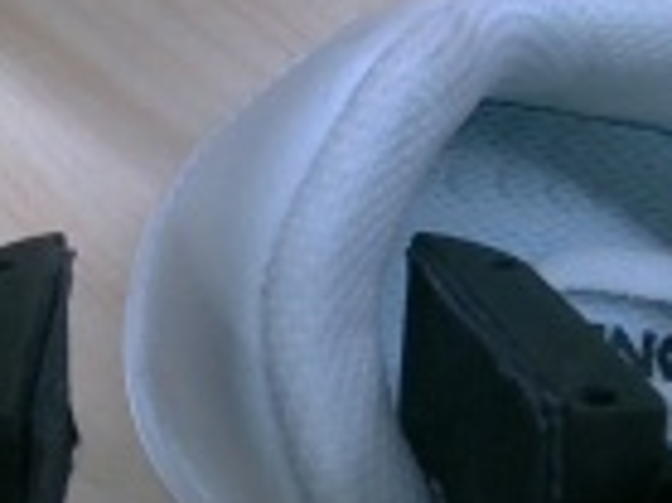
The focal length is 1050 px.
Check whether the camera can see a white leather sneaker. Yes
Which one's further back, the point at (x=626, y=31) or the point at (x=137, y=442)? point at (x=137, y=442)
What depth does the camera see the point at (x=234, y=152) at? [meters] 0.102
